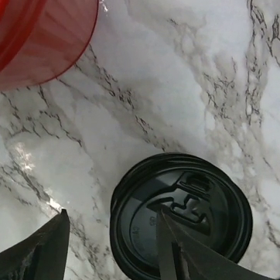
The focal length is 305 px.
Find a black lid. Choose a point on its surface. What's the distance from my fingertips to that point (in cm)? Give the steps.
Where the fingertips would meet: pixel (111, 221), depth ~ 14.9 cm
Black lid: pixel (199, 218), depth ~ 20.7 cm
Ahead = object depth - fingertip depth = 20.7 - 14.9 = 5.8 cm
Right of the fingertips ~ 5.7 cm
Down from the fingertips ~ 0.6 cm
Distance = sqrt(ahead**2 + right**2 + down**2) = sqrt(5.8**2 + 5.7**2 + 0.6**2) = 8.2 cm
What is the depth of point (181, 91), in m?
0.211
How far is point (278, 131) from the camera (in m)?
0.224
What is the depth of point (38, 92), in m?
0.207
